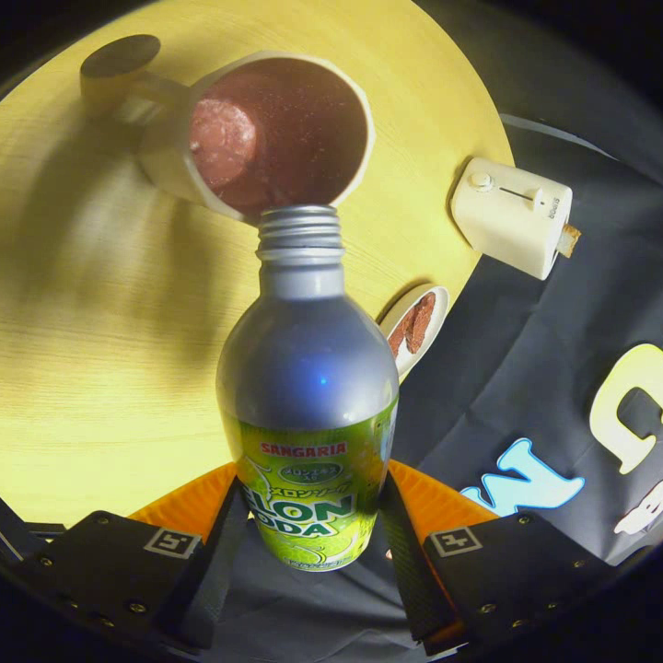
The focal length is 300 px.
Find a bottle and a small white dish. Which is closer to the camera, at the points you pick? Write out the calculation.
Bottle: at (308, 380), depth ≈ 8.1 cm
Small white dish: at (406, 357), depth ≈ 54.3 cm
Depths: 8.1 < 54.3
Closer: bottle
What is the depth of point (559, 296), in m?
0.51
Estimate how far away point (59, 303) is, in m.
0.18
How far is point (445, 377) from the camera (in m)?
0.67
